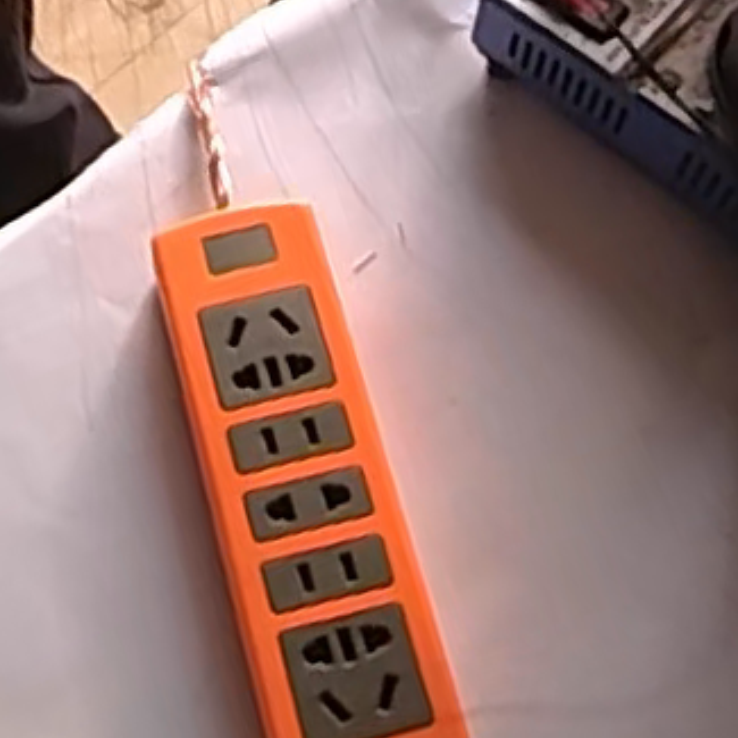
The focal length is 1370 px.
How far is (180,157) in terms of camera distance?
0.473 meters

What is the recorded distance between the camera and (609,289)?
1.549 ft

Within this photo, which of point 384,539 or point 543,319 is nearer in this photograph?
point 384,539

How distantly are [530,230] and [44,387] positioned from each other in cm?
17.4

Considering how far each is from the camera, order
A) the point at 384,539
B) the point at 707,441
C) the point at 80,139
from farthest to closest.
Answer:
the point at 80,139, the point at 707,441, the point at 384,539

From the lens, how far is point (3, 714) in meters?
0.405

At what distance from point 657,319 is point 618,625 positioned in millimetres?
105

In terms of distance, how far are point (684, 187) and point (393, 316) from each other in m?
0.106

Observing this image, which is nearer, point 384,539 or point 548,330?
point 384,539

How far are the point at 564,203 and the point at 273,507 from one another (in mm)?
160

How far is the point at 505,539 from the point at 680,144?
140 millimetres

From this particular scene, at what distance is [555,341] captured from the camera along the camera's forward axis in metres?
0.464

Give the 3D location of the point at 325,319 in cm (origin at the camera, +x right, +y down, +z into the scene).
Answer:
(-1.4, -1.6, 42.6)

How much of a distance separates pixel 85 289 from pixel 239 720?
0.148 m

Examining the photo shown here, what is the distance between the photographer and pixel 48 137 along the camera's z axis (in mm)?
900

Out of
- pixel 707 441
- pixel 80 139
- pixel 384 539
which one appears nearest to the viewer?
pixel 384 539

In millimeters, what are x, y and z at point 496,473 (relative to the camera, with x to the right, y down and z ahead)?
(40, 33, 440)

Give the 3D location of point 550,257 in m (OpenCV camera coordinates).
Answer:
(0.062, -0.039, 0.476)

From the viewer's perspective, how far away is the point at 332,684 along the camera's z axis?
38.9cm

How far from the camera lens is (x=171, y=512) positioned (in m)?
0.431

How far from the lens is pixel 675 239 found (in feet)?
1.568

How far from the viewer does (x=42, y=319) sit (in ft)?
1.476

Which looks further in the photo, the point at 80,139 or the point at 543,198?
the point at 80,139
